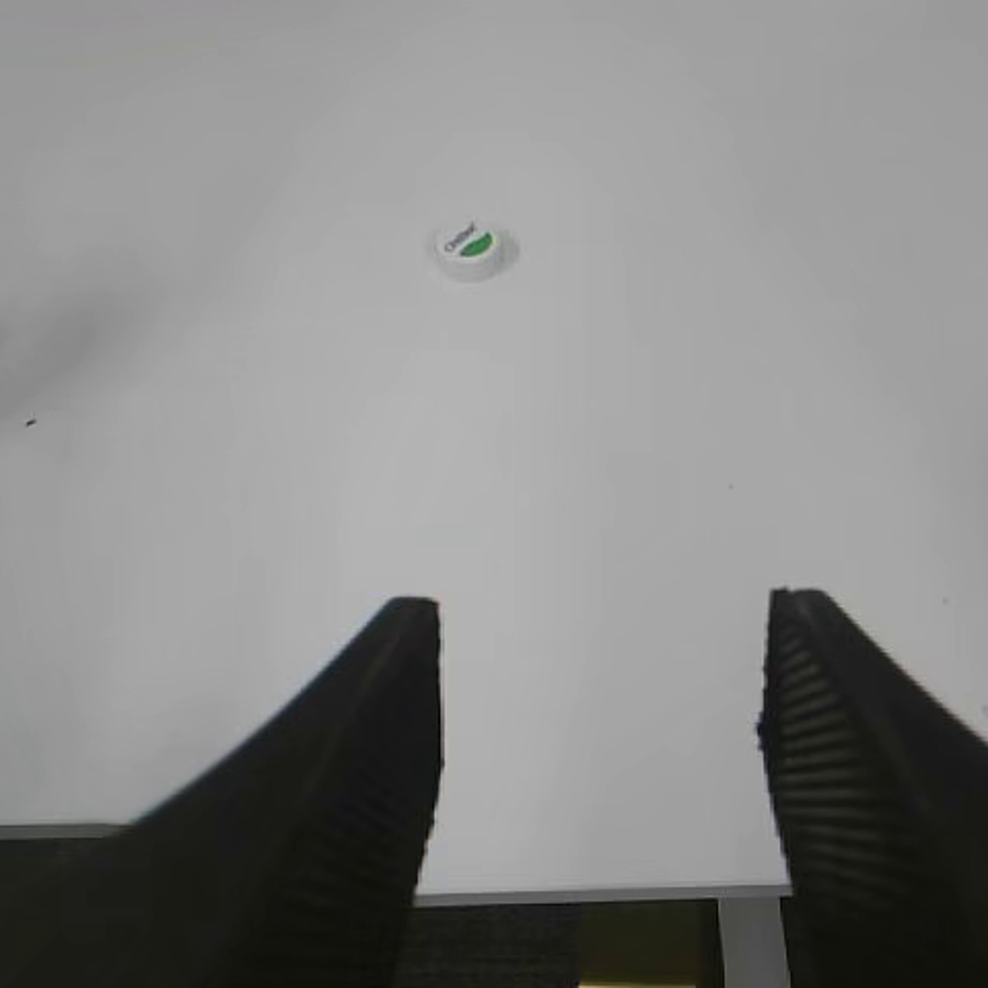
Query: What's the sideways correction so the jaws line up with the cap @ (470, 245)? Round it.
Result: Looks like 2 inches to the left.
Query: Quick one: depth of the cap @ (470, 245)? Round it.
Result: Around 18 inches.
